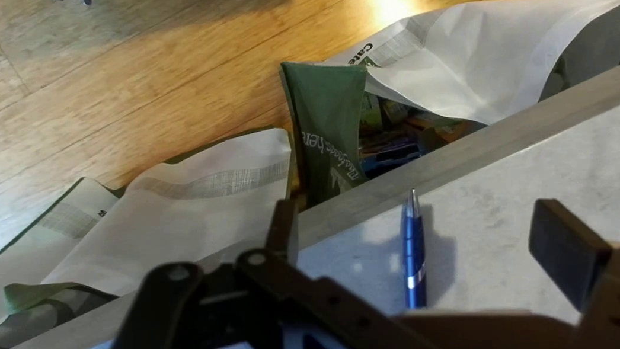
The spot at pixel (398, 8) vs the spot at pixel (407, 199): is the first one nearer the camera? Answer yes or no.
No.
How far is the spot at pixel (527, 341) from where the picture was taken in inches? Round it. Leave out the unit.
3
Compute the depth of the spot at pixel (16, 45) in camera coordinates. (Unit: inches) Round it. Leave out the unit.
40
